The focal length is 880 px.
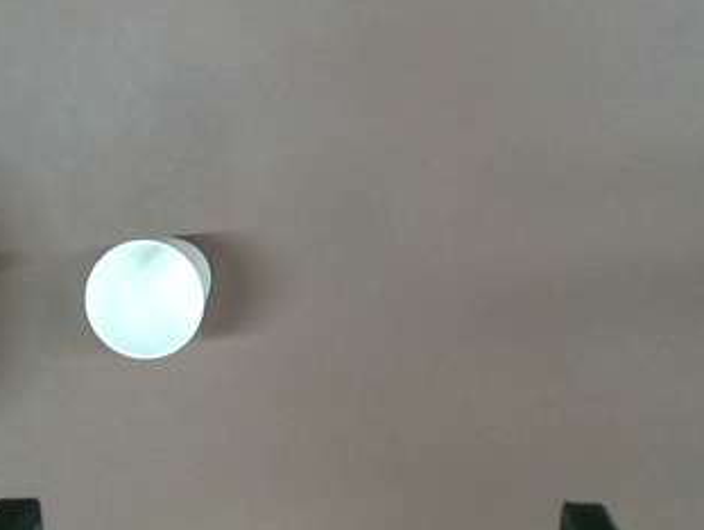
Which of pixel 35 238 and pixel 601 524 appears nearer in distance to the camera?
pixel 601 524

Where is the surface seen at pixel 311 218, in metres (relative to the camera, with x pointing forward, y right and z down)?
(0.633, -0.029, -0.034)

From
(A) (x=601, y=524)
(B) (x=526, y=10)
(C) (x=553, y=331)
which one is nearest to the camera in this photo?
(A) (x=601, y=524)

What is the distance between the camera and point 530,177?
0.62 m

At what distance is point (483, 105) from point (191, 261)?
0.757ft

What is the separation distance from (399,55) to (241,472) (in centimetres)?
32.9

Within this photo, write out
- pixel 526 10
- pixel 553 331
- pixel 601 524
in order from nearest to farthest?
pixel 601 524, pixel 526 10, pixel 553 331

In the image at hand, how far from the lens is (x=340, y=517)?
2.202 feet

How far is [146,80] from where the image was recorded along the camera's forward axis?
0.62 m

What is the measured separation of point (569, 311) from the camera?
64.1 centimetres

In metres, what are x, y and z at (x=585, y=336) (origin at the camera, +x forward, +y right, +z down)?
(0.644, 0.171, 0.051)

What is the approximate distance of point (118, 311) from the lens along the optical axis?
1.856 feet

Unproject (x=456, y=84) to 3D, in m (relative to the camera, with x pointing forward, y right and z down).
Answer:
(0.615, 0.074, -0.128)

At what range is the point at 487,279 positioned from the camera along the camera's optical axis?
0.64 m

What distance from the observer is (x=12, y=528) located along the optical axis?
0.14 metres

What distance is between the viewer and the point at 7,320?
650 mm

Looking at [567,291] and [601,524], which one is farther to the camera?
[567,291]

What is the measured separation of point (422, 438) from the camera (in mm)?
660

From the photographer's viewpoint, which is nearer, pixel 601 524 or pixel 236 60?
pixel 601 524

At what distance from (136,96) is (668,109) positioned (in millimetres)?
378

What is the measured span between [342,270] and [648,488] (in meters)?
0.28

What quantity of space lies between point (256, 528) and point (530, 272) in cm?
28.2

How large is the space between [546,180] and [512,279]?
7.6 cm
